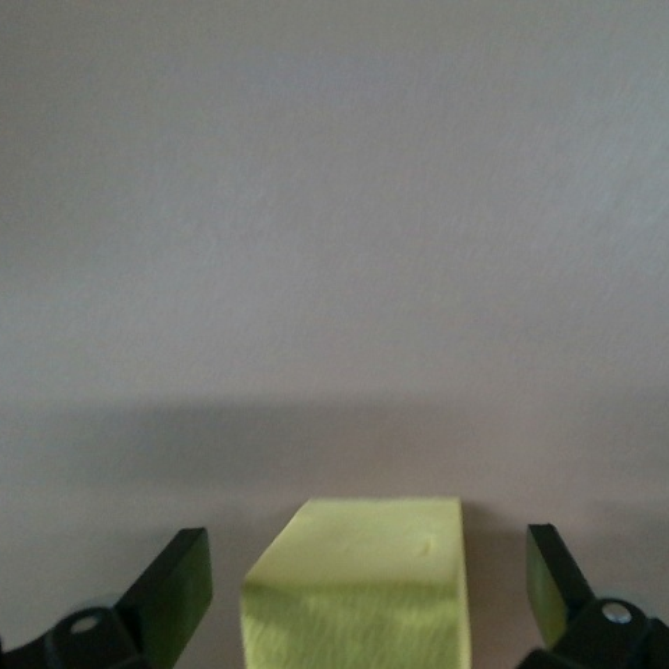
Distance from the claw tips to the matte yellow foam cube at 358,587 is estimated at 3.0 cm.
